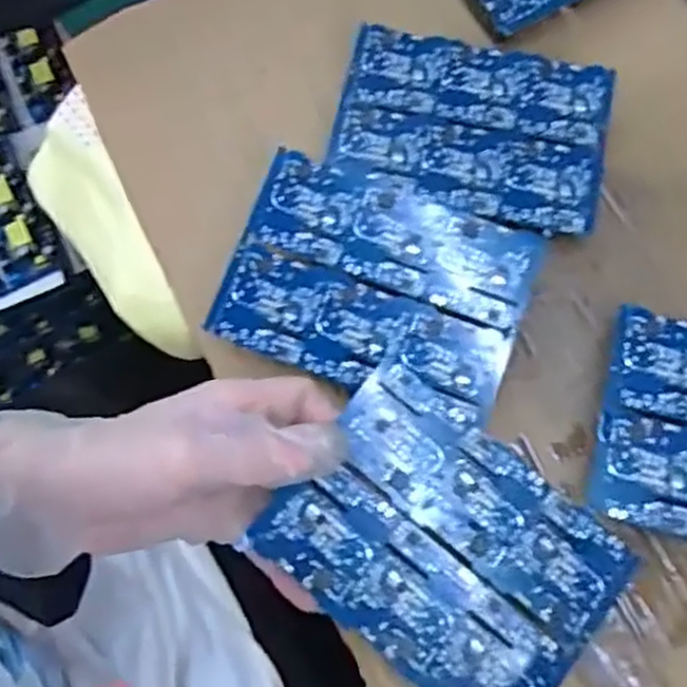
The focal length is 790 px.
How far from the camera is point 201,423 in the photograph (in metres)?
0.319

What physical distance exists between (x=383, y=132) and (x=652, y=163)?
0.141m

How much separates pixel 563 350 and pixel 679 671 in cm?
14.4

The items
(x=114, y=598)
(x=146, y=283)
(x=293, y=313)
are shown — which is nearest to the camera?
(x=293, y=313)

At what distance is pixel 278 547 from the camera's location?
0.324 metres

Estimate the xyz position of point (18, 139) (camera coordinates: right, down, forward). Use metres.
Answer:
(-0.279, -0.177, 0.684)

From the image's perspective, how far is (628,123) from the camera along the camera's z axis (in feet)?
1.321

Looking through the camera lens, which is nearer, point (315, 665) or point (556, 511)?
point (556, 511)

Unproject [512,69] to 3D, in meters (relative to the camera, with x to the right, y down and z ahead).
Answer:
(0.088, -0.143, 0.399)

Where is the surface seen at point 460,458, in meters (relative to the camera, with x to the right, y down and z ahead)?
(0.050, 0.047, 0.333)

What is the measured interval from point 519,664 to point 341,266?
0.184 metres

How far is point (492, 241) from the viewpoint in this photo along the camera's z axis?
1.194 ft

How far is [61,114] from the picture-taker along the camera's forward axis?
0.443 m

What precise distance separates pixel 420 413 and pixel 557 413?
0.245 ft

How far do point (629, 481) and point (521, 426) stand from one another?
5.3 centimetres

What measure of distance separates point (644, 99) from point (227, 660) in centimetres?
41.2

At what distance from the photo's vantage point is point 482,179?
0.384m

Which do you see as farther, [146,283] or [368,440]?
[146,283]

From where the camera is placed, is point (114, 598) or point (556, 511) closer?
point (556, 511)

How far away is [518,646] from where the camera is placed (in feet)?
1.053

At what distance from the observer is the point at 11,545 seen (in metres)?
0.336

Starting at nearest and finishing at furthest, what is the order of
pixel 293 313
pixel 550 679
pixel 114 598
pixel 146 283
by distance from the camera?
pixel 550 679 → pixel 293 313 → pixel 146 283 → pixel 114 598

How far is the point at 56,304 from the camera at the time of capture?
72.0 centimetres
